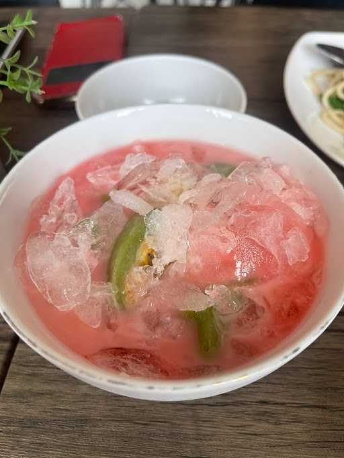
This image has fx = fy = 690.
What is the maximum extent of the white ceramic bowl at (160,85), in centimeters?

11.6 cm.

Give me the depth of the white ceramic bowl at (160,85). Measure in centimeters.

51.5 cm.

